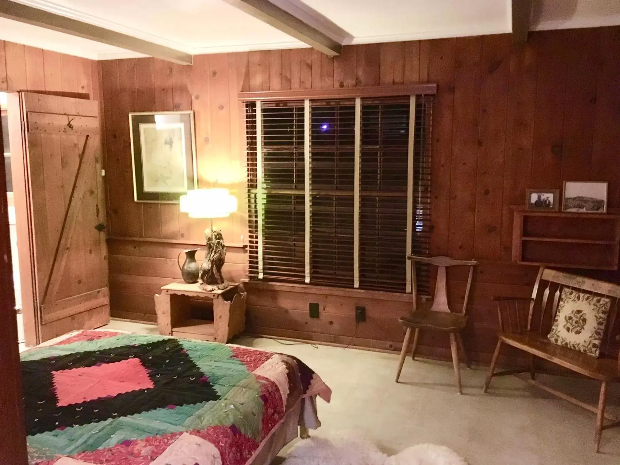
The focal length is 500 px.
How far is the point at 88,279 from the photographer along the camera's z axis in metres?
4.54

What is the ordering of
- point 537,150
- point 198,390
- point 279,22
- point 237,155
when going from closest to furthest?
point 198,390 < point 279,22 < point 537,150 < point 237,155

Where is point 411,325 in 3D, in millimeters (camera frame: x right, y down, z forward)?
(693, 634, 3408)

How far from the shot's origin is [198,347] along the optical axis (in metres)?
2.72

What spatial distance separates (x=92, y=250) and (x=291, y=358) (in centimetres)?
278

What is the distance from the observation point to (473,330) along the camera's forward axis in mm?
3824

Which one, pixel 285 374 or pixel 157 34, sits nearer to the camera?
pixel 285 374

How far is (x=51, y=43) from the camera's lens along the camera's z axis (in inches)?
163

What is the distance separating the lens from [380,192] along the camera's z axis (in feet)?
12.9

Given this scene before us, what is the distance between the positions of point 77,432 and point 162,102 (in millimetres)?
3297

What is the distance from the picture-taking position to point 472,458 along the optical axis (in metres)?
2.59

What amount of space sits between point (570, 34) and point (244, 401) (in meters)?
3.16

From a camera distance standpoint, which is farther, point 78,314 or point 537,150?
point 78,314

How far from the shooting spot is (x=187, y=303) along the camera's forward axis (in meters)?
4.52

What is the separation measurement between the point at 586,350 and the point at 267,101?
9.57ft

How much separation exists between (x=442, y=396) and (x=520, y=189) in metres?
1.57

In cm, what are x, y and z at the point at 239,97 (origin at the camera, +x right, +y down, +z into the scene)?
(-59, -114, 421)

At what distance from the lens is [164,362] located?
2.51m

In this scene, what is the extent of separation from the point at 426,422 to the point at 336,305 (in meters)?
1.41

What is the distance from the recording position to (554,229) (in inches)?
141

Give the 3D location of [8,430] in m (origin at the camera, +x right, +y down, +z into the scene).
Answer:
(-0.41, 0.27, 0.68)

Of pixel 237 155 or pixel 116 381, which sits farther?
pixel 237 155

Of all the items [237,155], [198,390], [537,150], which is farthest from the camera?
[237,155]
